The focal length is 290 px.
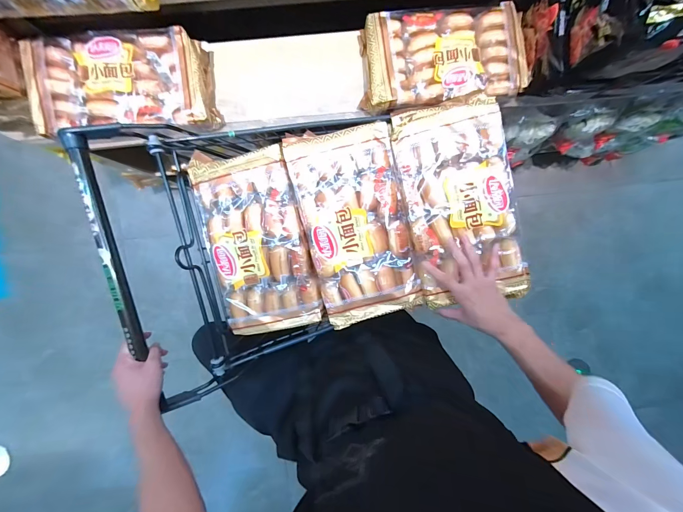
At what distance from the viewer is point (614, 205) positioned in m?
1.499

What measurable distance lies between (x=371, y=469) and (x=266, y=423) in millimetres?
351

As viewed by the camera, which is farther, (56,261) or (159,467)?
(56,261)

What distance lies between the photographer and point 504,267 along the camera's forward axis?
0.536 m

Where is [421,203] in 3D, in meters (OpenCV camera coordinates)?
(0.147, -0.097, 0.538)

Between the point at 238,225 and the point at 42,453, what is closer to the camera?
the point at 238,225

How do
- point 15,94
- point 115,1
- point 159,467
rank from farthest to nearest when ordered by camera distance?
point 15,94 → point 115,1 → point 159,467

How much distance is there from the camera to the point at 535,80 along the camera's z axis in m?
0.644

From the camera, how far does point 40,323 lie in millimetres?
1587

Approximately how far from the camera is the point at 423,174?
20.70 inches

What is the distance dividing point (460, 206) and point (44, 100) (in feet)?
2.727

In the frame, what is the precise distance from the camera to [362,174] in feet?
1.740

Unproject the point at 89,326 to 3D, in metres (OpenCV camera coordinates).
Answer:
(-1.316, 0.366, 1.536)

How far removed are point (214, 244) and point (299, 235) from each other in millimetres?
168

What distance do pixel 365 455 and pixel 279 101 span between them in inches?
28.67

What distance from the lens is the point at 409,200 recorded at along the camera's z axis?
0.531 meters

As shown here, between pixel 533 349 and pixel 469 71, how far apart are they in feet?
1.839

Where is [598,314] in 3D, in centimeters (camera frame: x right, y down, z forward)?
(136.4, 30.8, 155.7)

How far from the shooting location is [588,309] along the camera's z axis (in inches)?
62.34

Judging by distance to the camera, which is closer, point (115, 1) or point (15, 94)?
point (115, 1)

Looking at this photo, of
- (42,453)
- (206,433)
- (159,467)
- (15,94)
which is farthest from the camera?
(42,453)

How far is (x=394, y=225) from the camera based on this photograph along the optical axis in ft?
1.800

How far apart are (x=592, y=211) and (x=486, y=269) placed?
1.489 metres
